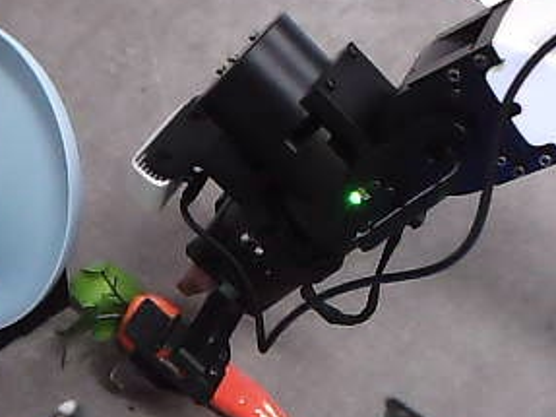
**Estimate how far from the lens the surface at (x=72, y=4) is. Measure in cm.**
About 92.0 cm.

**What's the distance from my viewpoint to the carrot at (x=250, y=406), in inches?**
About 21.6 in.

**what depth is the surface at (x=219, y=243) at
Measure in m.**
About 0.484 m.

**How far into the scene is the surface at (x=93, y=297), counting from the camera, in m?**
About 0.591 m.

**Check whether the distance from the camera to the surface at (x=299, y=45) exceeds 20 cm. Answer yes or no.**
Yes.

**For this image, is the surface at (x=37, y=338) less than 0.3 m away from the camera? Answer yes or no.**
No.

